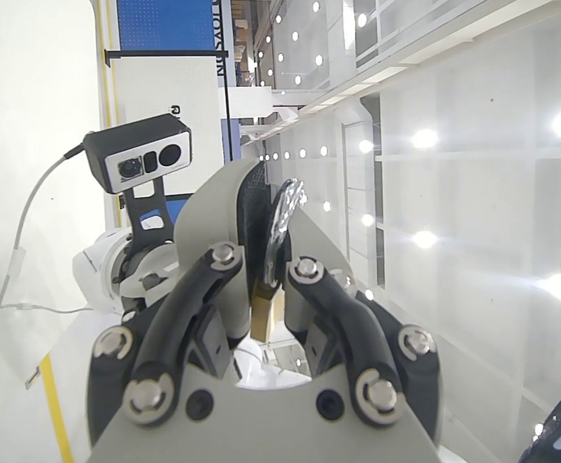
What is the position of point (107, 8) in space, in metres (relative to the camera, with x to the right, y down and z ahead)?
(-1.654, -2.110, 2.564)

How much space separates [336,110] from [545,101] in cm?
523.2

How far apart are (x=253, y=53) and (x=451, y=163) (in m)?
6.55

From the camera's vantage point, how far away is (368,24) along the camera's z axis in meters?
6.81

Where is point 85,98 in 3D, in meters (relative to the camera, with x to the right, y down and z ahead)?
(-0.373, -0.251, 0.540)

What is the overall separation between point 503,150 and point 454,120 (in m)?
1.15

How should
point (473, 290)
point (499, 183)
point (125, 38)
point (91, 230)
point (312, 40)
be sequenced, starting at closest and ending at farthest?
point (91, 230) < point (125, 38) < point (499, 183) < point (473, 290) < point (312, 40)

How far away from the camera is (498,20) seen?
4625 millimetres

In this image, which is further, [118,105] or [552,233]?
[552,233]

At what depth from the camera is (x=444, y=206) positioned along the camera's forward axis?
678.2cm

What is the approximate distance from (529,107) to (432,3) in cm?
271.8

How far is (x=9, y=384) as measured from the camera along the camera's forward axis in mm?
334

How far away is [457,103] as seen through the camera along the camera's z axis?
19.563 ft

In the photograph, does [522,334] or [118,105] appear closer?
[118,105]

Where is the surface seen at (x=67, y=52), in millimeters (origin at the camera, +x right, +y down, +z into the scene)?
(-354, -293, 452)

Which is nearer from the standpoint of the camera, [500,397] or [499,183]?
[499,183]

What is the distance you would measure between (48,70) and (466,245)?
7.47 metres

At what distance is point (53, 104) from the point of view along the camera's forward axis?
1.370 feet

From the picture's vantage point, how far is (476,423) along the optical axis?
290.11 inches

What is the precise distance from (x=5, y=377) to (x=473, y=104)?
7218 millimetres

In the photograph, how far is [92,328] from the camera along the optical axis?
2.61 meters

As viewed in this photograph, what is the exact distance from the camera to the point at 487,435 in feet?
23.51

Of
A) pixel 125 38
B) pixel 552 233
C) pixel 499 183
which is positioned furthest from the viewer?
pixel 499 183
